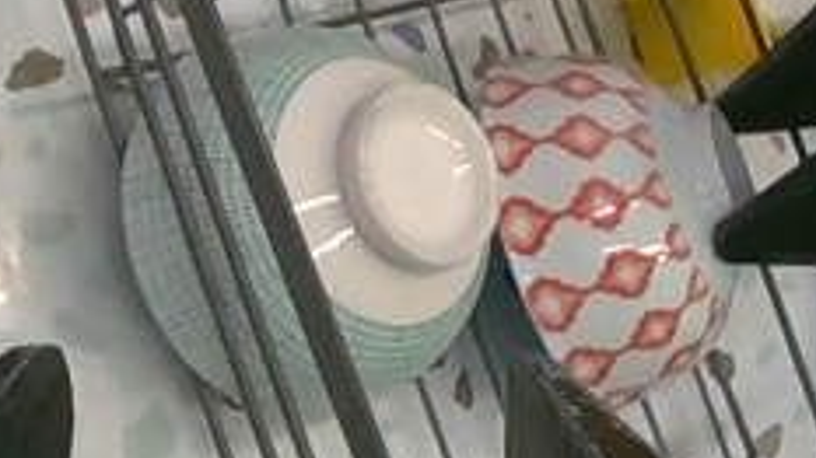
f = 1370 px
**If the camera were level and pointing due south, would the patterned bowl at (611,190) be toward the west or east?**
west

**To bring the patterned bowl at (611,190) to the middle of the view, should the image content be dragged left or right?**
left

